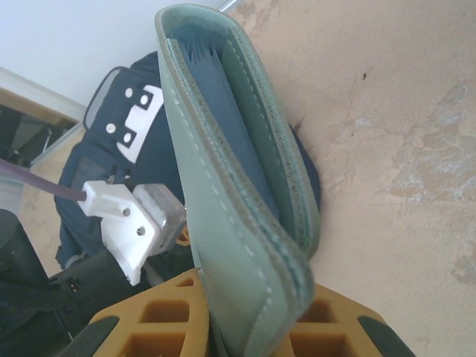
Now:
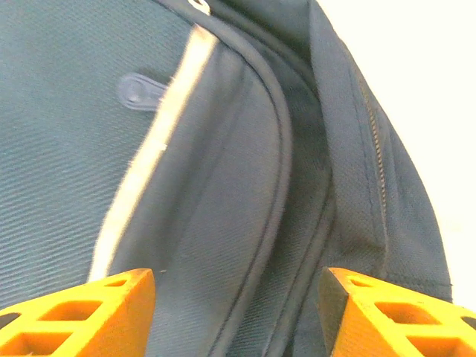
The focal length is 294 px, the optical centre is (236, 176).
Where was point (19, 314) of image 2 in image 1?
on the gripper
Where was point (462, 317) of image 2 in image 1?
on the gripper
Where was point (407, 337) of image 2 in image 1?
on the gripper
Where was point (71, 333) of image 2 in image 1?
on the gripper
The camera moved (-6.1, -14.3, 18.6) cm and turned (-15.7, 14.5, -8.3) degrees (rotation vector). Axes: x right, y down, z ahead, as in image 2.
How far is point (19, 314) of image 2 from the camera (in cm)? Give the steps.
Match in image 1: it moves with the camera, so can't triangulate
Depth by eye ≈ 6.4 cm
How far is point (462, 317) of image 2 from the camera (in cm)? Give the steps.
Match in image 1: it moves with the camera, so can't triangulate
Depth by eye ≈ 6.2 cm
